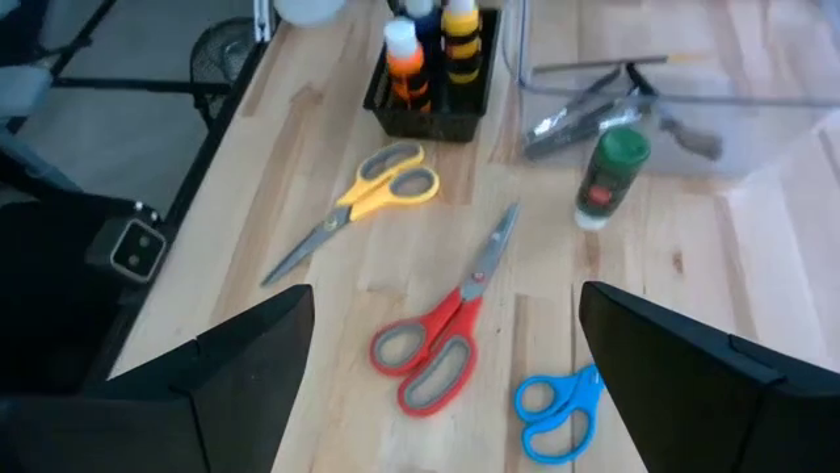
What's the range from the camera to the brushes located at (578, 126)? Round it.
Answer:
The depth at the brushes located at (578, 126) is 0.40 m.
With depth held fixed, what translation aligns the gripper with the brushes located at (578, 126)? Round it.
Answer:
The planar move that aligns the end effector with the brushes located at (578, 126) is 0.14 m to the right and 0.01 m up.
